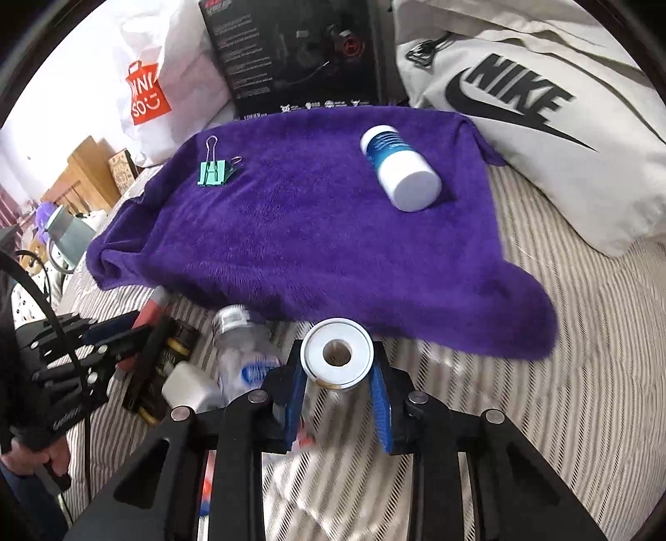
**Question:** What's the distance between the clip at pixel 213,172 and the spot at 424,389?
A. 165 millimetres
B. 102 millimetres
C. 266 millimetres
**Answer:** C. 266 millimetres

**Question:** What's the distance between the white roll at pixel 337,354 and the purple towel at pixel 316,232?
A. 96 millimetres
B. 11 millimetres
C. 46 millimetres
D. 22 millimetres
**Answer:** A. 96 millimetres

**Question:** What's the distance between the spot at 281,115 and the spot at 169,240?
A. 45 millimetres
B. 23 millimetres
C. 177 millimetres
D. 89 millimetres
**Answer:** C. 177 millimetres

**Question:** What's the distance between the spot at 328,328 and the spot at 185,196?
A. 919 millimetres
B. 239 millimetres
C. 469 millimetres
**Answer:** B. 239 millimetres

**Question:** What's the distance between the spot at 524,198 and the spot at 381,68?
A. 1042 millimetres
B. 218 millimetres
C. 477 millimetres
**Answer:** B. 218 millimetres

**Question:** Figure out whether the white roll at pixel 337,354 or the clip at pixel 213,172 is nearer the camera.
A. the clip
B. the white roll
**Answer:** B. the white roll

